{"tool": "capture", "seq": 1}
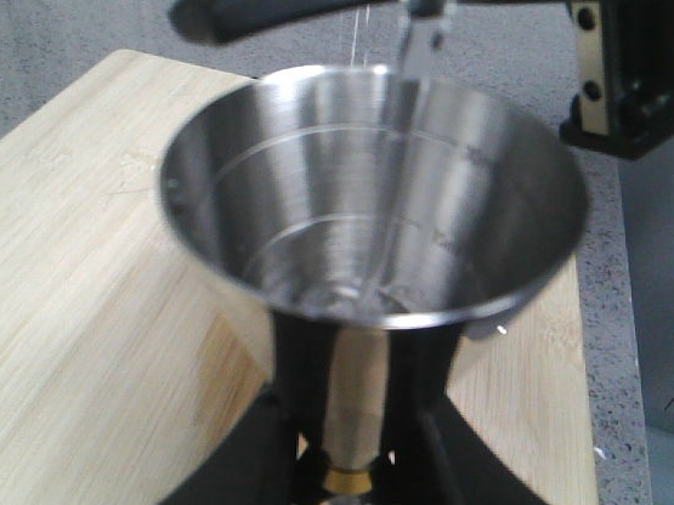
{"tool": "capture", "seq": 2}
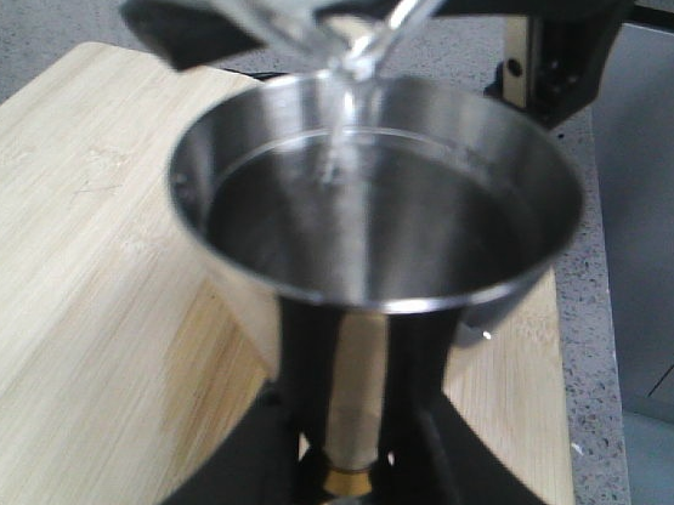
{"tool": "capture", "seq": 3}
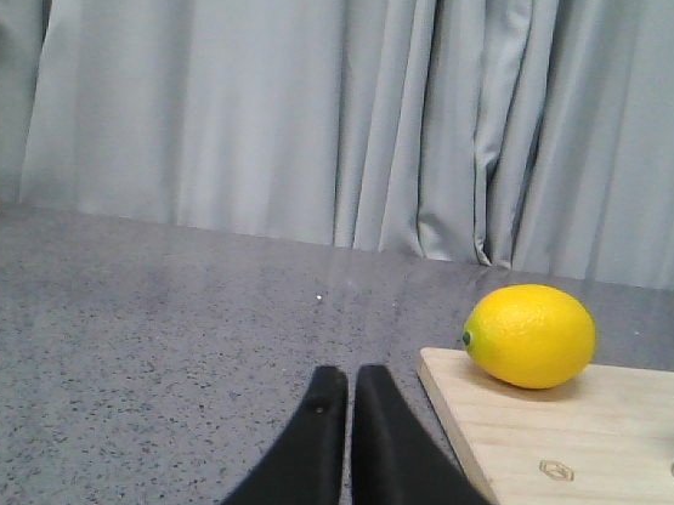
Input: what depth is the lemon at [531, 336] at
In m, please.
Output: 0.362
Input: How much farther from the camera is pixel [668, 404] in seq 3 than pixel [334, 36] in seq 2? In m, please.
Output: 0.321
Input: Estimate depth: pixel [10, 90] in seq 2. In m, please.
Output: 0.350
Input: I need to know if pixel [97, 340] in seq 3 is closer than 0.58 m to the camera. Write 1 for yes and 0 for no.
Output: 1
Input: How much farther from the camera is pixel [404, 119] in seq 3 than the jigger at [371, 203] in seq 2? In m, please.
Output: 0.590
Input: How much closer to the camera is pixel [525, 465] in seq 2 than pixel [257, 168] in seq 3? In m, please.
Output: 0.548
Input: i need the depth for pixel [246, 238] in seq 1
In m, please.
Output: 0.116
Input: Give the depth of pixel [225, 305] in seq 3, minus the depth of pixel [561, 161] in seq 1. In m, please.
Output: 0.419
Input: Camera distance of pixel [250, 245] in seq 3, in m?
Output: 0.717
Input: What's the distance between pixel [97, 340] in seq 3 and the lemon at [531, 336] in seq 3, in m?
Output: 0.287
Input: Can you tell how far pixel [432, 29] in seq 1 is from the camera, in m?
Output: 0.091
